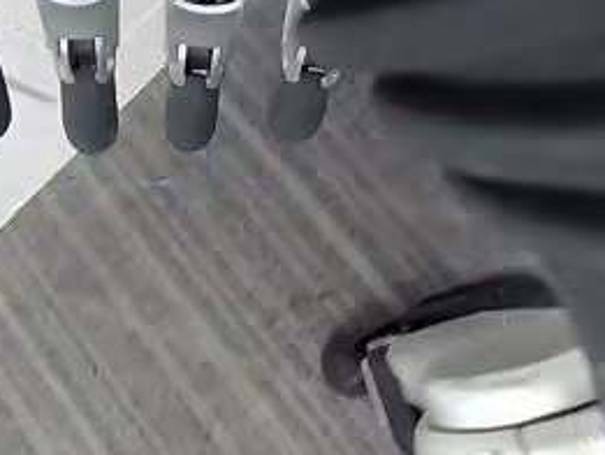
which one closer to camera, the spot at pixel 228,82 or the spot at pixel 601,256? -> For the spot at pixel 228,82 versus the spot at pixel 601,256, closer to the camera is the spot at pixel 601,256.
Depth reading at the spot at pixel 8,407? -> The camera is separated from the spot at pixel 8,407 by 669 millimetres.
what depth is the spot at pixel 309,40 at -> The distance from the camera to the spot at pixel 309,40 comes out to 84 millimetres.
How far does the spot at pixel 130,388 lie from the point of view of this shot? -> The z-distance from the camera to the spot at pixel 130,388 is 643 millimetres.
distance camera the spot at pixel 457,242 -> Along the camera's viewing axis, the spot at pixel 457,242 is 579 millimetres out.
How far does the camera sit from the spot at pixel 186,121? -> The camera sees the spot at pixel 186,121 at a depth of 186 millimetres.
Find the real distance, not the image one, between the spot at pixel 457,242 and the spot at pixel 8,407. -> As the crow flies, the spot at pixel 457,242 to the spot at pixel 8,407 is 440 millimetres.
